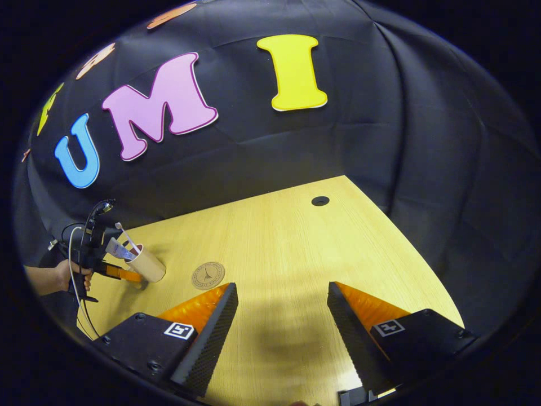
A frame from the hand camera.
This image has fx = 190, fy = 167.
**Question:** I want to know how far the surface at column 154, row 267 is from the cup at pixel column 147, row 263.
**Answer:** about 1.0 in

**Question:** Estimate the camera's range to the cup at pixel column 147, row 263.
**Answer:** about 14.0 in

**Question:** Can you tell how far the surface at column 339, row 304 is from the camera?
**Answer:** about 4.0 in

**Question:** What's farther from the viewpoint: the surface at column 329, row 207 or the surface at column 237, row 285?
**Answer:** the surface at column 329, row 207

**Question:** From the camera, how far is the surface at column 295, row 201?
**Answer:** about 22.0 in

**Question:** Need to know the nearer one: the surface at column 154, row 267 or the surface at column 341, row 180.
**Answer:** the surface at column 154, row 267

